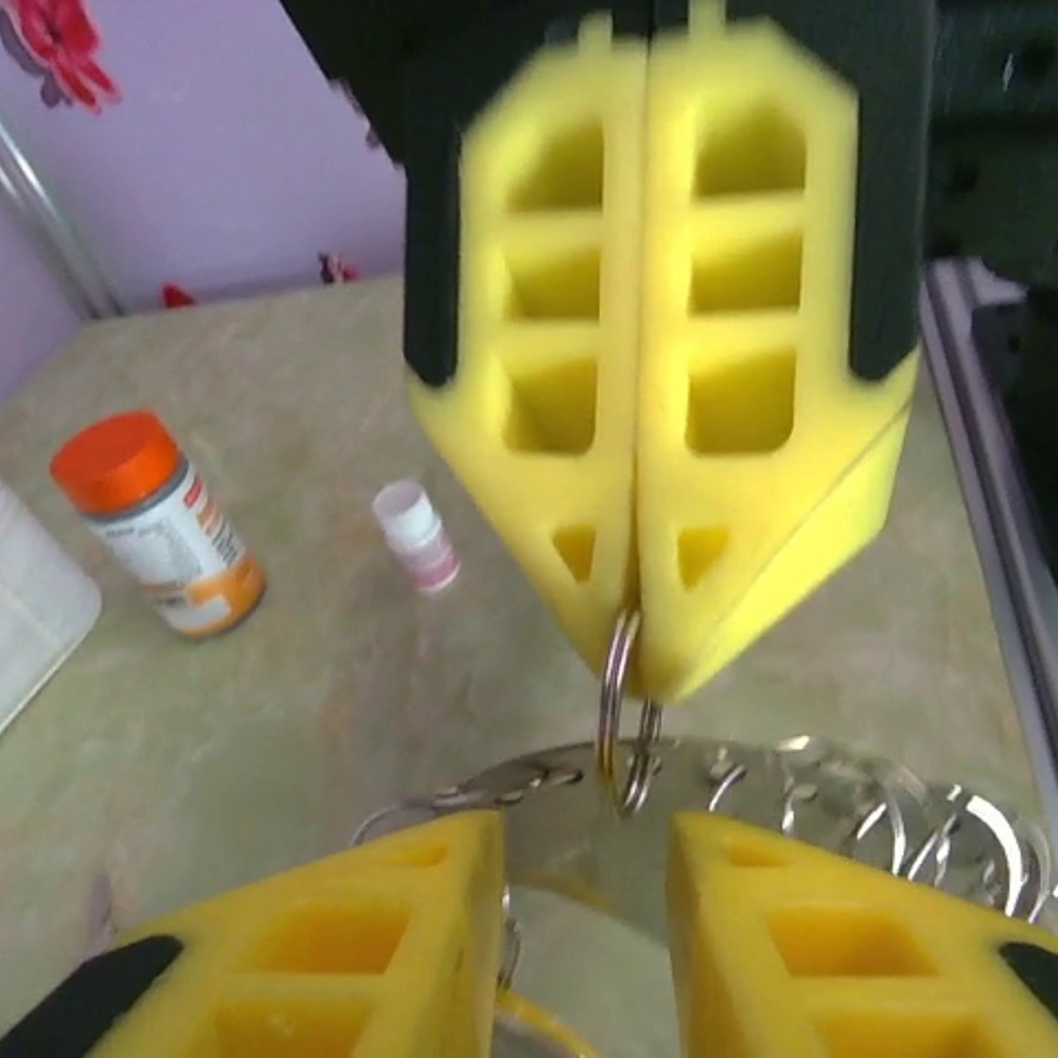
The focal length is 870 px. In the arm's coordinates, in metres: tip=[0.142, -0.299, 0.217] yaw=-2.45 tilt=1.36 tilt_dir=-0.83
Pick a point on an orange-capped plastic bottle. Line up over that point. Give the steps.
Orange-capped plastic bottle: pixel (155, 521)
Going straight down, the gripper lands: below the picture
Offset right in the picture ≈ -0.230 m
Offset up in the picture ≈ 0.240 m
Picture right, in the arm's axes = (cos(yaw), sin(yaw)) = (cos(-2.45), sin(-2.45)) = (-0.770, -0.638)
Picture up, in the arm's axes = (-sin(yaw), cos(yaw)) = (0.638, -0.770)
Move = offset right · picture right + offset up · picture up = -0.230 · (-0.770, -0.638) + 0.240 · (0.638, -0.770) = (0.330, -0.038) m
Target = tip + move = (0.142, -0.299) + (0.330, -0.038) = (0.472, -0.337) m
Length of the move = √(0.330² + (-0.038)²) = 0.332 m
Lined up before moving (within 0.02 m)? 0.332 ≥ 0.02, so no
